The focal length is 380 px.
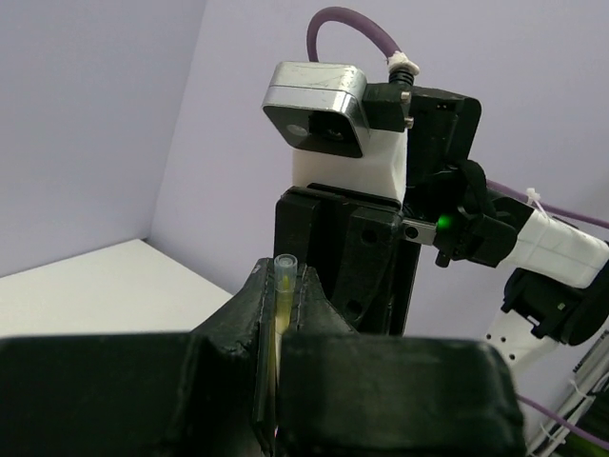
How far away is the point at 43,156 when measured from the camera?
63.4cm

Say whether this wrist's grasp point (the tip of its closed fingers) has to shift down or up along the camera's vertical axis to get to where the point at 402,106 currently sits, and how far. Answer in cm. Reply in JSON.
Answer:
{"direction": "up", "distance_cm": 7.0}

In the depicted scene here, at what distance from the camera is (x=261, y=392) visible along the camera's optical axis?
61 millimetres

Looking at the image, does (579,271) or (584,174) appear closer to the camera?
(579,271)

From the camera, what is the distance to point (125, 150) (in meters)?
0.79

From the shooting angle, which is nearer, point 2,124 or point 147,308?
point 2,124

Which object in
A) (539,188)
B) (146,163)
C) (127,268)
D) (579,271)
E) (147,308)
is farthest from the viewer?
(146,163)

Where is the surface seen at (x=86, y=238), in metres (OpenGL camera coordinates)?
(-0.478, -0.014, -0.811)

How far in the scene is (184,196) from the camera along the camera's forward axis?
3.051 feet

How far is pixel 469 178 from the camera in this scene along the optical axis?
248 mm

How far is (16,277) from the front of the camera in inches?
25.18

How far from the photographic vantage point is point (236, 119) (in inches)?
32.82

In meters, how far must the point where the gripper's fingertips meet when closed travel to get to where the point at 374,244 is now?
0.04

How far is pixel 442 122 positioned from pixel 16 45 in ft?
1.99

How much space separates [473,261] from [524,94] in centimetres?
49.9

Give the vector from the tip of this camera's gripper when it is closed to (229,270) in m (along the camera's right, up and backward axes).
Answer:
(-0.179, -0.080, -0.776)

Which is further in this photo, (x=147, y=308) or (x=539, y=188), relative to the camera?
(x=147, y=308)

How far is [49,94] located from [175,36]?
28.4 centimetres

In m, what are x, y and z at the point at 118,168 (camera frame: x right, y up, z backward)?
(-0.399, 0.135, -0.796)

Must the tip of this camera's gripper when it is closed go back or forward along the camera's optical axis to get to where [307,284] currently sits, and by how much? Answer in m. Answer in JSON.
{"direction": "back", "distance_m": 0.029}

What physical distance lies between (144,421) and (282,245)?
0.509ft

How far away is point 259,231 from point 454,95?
689mm

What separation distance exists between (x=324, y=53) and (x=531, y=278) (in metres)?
0.54

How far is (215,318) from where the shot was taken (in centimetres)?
9.0

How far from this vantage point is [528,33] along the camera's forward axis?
603 millimetres

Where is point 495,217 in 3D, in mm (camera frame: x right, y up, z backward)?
(136, 10, -264)

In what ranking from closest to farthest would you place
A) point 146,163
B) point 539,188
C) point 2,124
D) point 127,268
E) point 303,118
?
point 303,118, point 2,124, point 539,188, point 127,268, point 146,163
